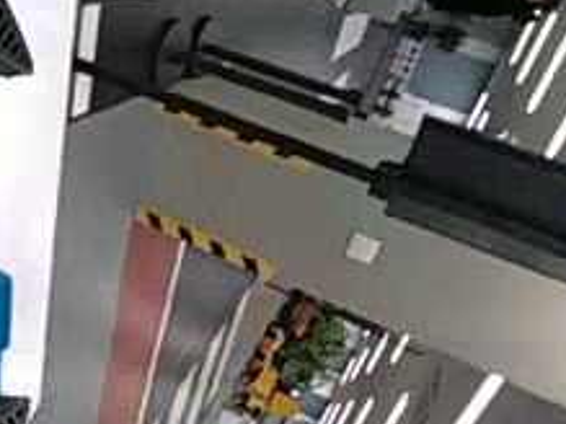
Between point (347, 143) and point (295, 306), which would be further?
point (295, 306)

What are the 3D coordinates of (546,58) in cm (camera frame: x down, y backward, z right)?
(-224.2, -860.8, 382.2)

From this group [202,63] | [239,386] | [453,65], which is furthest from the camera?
[453,65]

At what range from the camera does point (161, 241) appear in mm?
3492

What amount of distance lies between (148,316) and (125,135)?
177.3cm

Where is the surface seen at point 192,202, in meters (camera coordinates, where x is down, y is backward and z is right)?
(-0.044, -2.807, -0.463)

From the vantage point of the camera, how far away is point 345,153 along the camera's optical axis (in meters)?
2.626

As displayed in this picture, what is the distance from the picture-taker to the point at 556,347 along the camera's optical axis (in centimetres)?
252.8

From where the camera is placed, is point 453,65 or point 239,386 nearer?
point 239,386

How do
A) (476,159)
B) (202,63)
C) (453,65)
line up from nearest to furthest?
(476,159) < (202,63) < (453,65)

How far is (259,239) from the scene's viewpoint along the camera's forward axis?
2769 mm

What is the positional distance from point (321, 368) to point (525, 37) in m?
7.398

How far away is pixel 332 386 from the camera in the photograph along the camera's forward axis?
10761 millimetres

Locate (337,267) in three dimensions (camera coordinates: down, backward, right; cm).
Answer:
(26.9, -270.6, 25.2)

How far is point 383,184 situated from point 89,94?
116.4 centimetres

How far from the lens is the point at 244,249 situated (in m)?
2.816

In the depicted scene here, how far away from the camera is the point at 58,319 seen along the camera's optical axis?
254.6cm

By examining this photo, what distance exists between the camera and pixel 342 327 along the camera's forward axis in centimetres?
1078.3

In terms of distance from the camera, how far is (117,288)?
3.113m

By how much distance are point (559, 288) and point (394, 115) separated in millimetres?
11412

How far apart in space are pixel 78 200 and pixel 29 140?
178.9 centimetres

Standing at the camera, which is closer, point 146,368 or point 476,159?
point 476,159

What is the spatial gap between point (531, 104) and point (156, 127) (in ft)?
21.803
